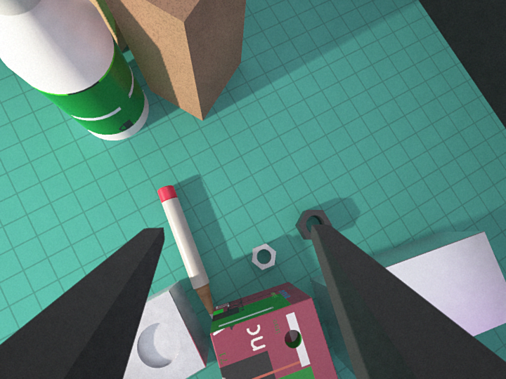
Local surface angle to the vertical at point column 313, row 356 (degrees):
90°
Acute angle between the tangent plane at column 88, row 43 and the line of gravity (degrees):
30°
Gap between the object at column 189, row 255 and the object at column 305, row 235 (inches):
3.4 in
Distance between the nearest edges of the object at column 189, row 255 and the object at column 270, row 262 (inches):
1.5 in
